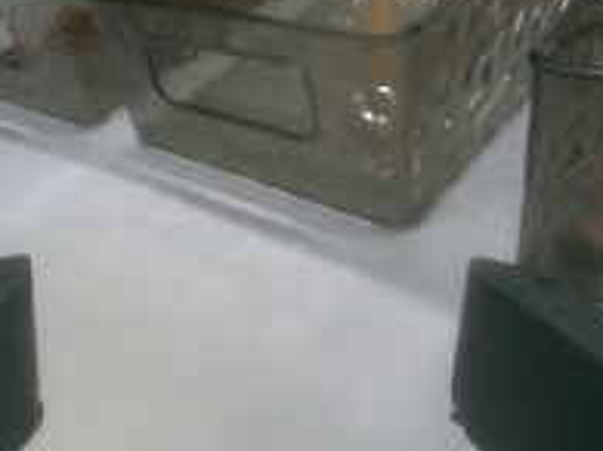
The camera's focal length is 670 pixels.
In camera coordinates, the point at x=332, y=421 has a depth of 19.6 centimetres.
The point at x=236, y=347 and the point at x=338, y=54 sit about 9.9 centimetres from each other.
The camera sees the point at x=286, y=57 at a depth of 22.8 centimetres.
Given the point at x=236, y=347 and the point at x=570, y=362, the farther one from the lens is the point at x=236, y=347.
